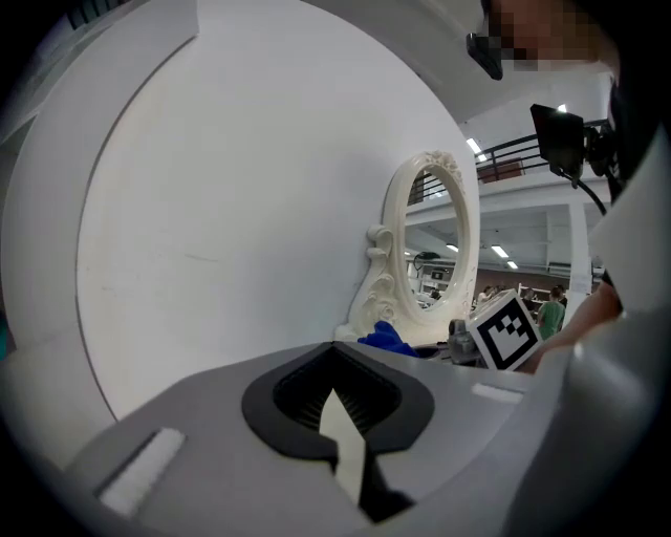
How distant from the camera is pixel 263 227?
34.0 centimetres

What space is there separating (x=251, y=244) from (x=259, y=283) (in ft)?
0.297

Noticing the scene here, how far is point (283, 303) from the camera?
1.210 ft

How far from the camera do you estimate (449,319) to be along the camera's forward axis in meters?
0.584

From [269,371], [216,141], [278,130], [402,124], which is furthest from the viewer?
[402,124]

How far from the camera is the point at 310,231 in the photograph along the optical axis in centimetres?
38.1

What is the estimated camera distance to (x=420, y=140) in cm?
49.9

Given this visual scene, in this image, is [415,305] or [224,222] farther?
[415,305]

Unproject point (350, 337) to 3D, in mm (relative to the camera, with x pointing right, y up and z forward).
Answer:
(51, -189, 394)

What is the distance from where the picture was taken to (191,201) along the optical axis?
0.273m

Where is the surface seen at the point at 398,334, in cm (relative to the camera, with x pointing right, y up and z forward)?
(22.0, -22.4, 46.9)

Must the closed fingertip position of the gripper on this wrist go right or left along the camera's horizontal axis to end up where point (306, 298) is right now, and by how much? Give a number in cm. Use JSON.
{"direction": "left", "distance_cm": 6.9}

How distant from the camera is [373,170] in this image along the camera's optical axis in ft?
1.410

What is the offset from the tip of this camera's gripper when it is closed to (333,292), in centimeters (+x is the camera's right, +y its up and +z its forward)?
(-0.1, -1.7, 30.6)

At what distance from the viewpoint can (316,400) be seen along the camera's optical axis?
0.082 m

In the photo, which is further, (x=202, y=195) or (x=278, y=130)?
(x=278, y=130)

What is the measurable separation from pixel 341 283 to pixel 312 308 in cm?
10.0

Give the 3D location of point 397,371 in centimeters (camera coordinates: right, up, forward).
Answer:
(3.3, -5.2, 6.6)

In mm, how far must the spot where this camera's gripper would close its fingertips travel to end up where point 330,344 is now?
13

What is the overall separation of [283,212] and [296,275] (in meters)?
0.153

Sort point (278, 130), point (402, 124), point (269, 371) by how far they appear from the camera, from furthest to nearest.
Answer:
point (402, 124), point (278, 130), point (269, 371)

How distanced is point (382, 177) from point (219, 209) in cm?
45.5

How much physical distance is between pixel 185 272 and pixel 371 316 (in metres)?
0.472

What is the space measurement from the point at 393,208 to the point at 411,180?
0.127 meters

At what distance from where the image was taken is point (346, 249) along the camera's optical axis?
419 mm

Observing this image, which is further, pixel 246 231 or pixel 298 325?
pixel 298 325

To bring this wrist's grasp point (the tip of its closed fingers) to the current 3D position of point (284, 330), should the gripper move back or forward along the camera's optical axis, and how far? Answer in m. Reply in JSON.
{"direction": "forward", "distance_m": 0.263}
